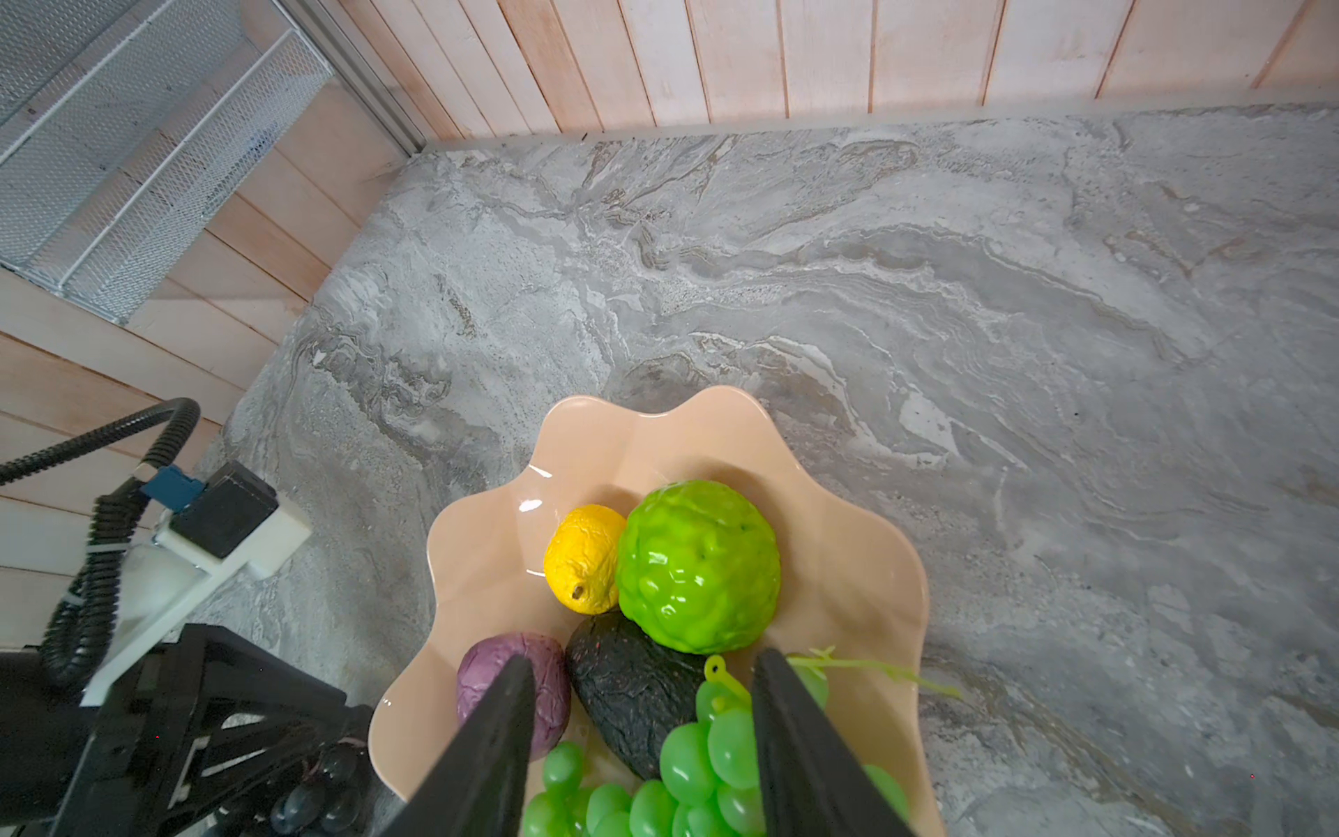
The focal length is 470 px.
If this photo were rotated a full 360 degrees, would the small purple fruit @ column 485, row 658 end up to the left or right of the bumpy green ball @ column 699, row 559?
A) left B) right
A)
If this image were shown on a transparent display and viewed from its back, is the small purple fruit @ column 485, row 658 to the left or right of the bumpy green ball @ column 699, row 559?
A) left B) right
B)
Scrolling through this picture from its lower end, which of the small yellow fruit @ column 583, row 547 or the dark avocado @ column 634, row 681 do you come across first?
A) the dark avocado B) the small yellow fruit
A)
